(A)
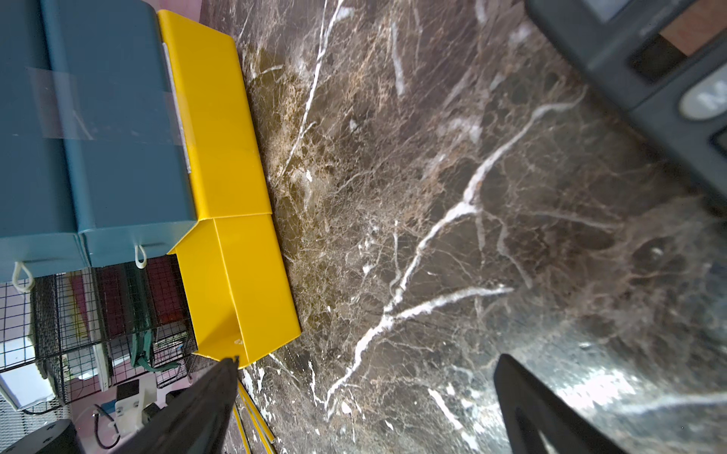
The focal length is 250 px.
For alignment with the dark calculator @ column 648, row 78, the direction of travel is right.
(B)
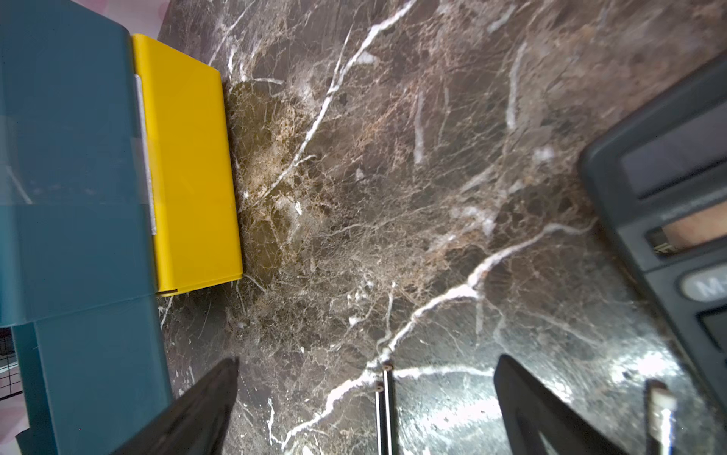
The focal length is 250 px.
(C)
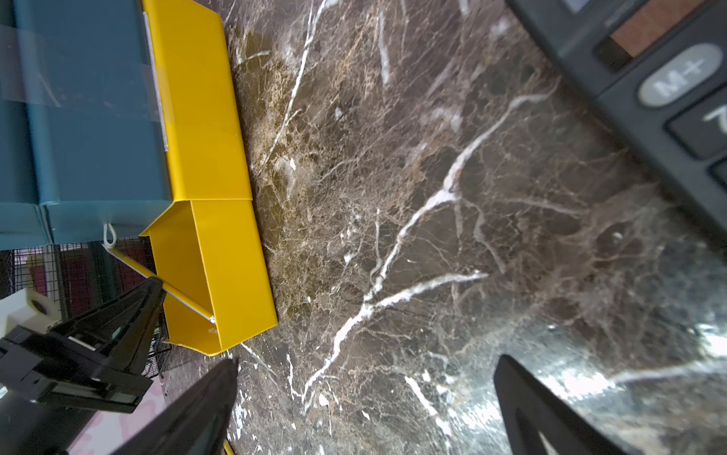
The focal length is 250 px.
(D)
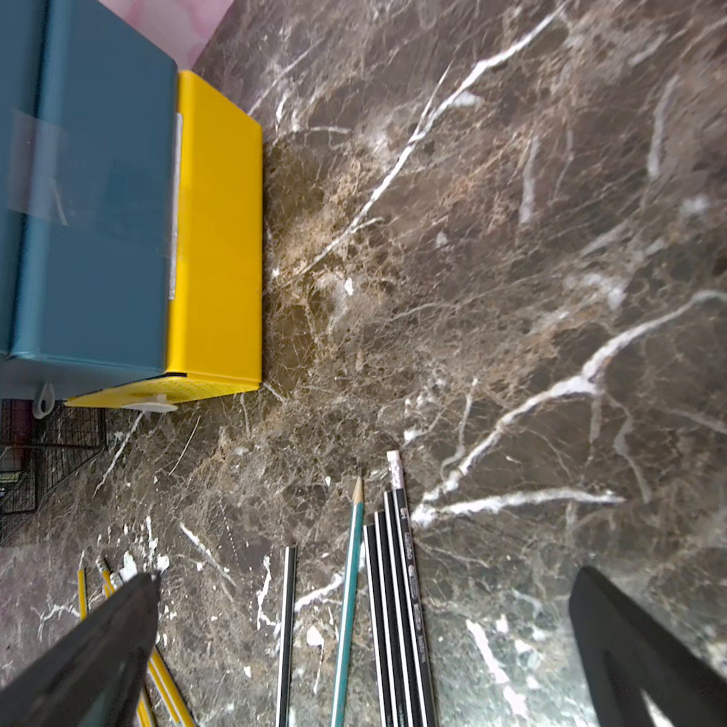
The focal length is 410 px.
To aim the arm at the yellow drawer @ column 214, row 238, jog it 4.0 inches left and 1.4 inches up.
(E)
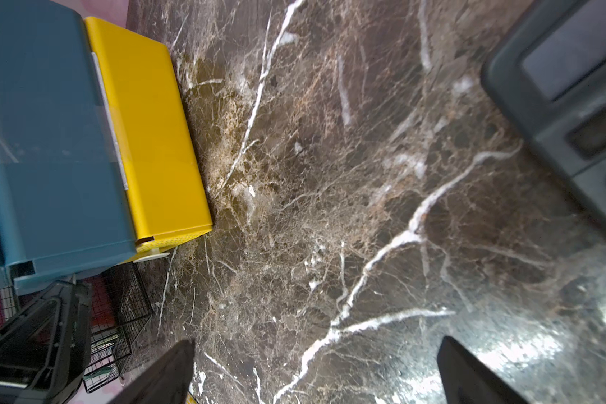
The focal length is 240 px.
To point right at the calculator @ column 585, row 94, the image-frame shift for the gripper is up.
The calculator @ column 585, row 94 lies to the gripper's right.
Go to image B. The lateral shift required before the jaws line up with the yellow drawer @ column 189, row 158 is 6.2 inches left.
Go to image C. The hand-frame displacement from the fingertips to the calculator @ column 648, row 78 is 3.6 inches right, 3.6 inches up and 1.2 inches forward.
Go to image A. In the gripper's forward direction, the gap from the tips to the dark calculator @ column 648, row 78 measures 1.1 inches.
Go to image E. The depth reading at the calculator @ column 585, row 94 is 3.2 inches.
